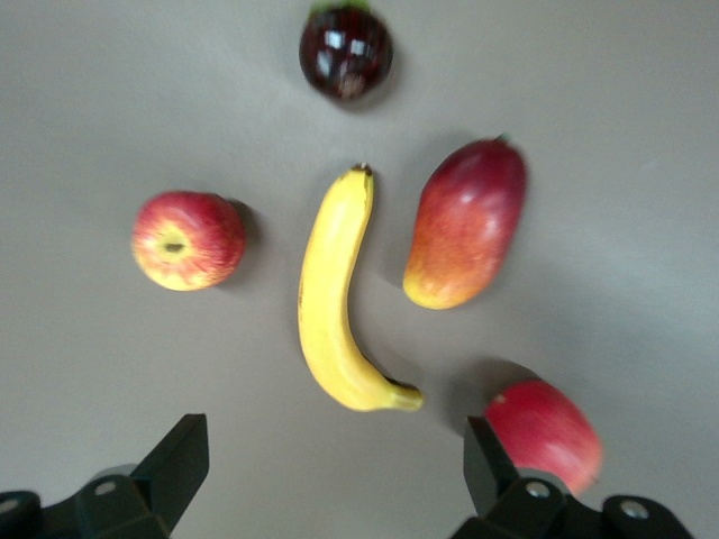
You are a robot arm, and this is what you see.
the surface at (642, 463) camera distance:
0.345 meters.
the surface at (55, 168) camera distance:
0.352 meters.
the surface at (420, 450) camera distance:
0.365 meters.
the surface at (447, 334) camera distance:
0.343 meters.
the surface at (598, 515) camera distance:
0.102 meters.
